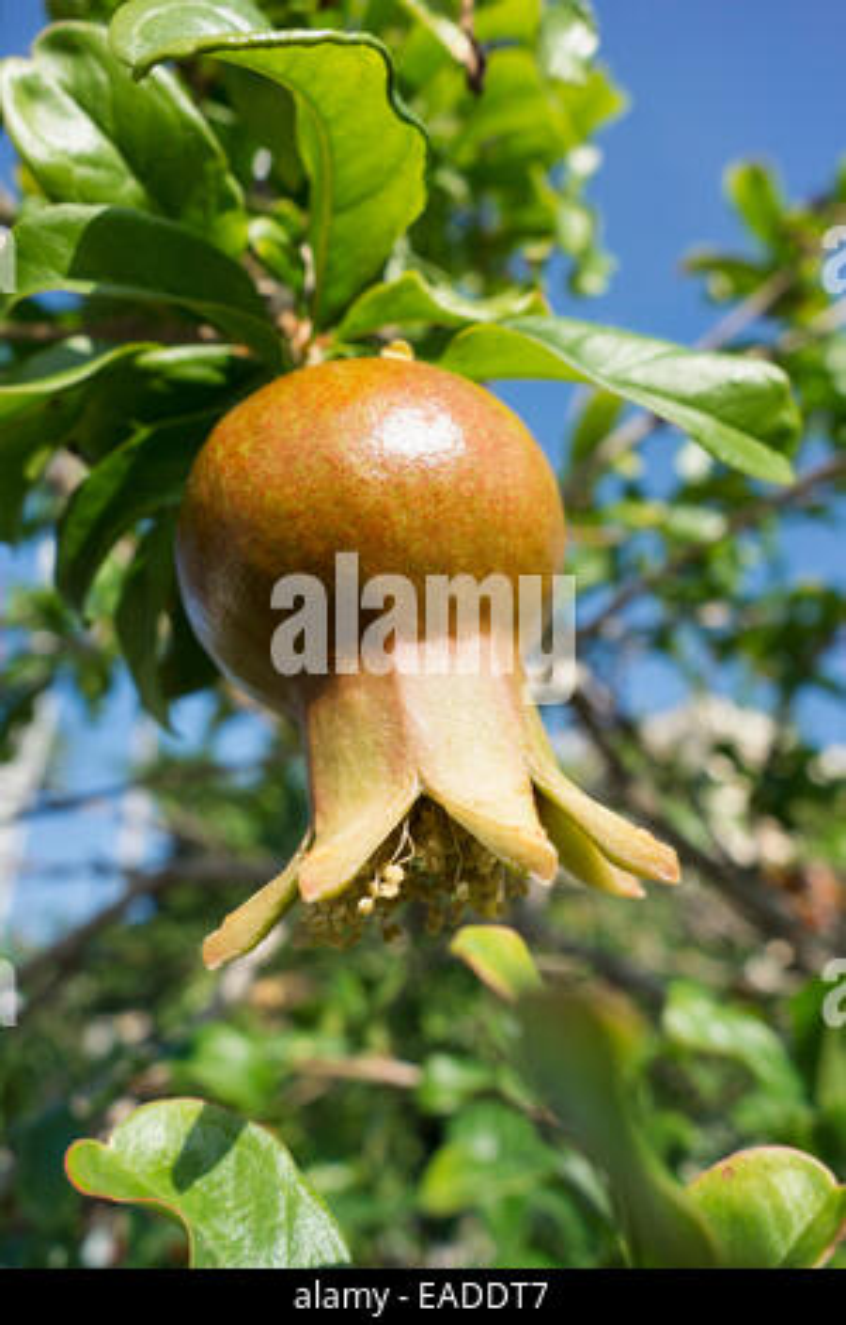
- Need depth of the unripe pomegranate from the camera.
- It's about 0.164 m away.
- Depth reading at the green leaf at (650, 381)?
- Its depth is about 0.183 m.
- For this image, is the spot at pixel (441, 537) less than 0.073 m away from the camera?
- no
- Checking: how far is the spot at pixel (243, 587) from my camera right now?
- I'd say 0.165 m.
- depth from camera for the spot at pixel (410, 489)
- That's 0.162 m.
